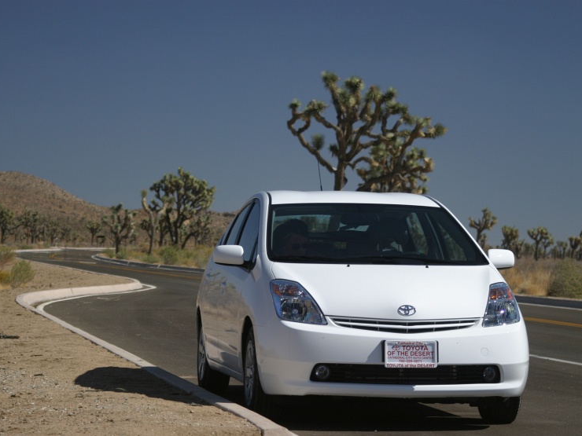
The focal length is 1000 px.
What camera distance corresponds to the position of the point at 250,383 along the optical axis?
7407 mm

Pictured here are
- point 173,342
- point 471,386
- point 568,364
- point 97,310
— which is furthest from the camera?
point 97,310

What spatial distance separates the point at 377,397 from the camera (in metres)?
6.85

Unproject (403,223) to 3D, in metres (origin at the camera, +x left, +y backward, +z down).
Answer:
(-0.94, -8.39, 0.05)

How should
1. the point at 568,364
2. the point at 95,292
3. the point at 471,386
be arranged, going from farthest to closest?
the point at 95,292 → the point at 568,364 → the point at 471,386

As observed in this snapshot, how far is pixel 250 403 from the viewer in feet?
24.3

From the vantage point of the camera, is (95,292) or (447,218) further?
(95,292)

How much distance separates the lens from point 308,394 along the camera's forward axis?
22.5ft

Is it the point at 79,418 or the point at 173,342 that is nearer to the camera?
the point at 79,418

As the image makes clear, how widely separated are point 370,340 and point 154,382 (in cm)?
312

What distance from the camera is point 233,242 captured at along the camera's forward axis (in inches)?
360

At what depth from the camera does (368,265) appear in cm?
735

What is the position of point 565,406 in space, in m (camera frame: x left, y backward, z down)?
(-2.40, -8.78, 1.65)

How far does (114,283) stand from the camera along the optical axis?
33.7m

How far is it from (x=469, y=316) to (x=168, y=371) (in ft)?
13.9

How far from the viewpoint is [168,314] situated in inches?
815

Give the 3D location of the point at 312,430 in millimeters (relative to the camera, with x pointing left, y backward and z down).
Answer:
(-154, -7144, 1519)

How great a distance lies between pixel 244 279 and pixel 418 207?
171cm

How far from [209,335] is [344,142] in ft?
113

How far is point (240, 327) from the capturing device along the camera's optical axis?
754cm

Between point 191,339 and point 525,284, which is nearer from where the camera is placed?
point 191,339

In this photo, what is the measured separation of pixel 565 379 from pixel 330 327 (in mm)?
5098

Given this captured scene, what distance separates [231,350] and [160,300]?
17983 mm
